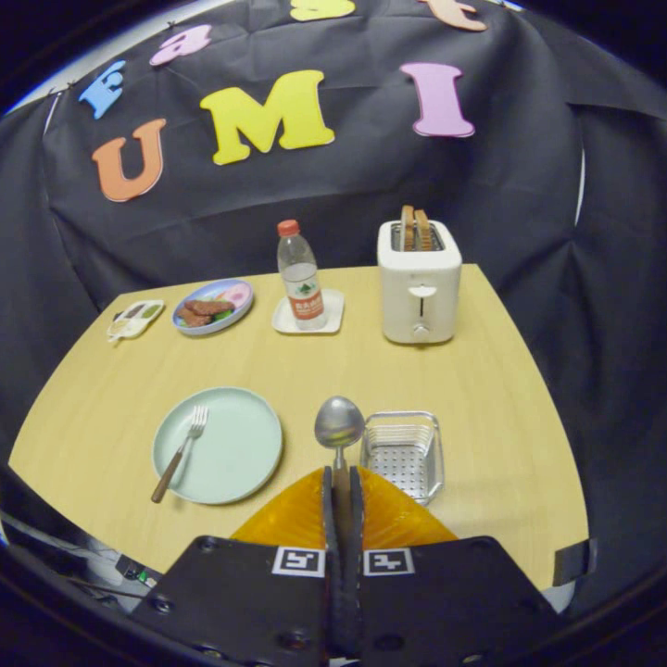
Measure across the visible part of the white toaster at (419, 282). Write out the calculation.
Actual span ≈ 11.0 cm
Edge pixels: (381, 282), (459, 282)
Span in the image = 459 − 381 = 78 px
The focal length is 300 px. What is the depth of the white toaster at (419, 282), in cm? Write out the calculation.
Depth = focal length × actual span / span in the image = 300 × 11.0 / 78 = 42.3 cm
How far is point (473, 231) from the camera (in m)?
0.730
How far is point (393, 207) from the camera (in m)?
0.717
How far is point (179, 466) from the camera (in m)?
0.340
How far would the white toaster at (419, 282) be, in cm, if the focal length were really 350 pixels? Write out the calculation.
Depth = focal length × actual span / span in the image = 350 × 11.0 / 78 = 49.4 cm
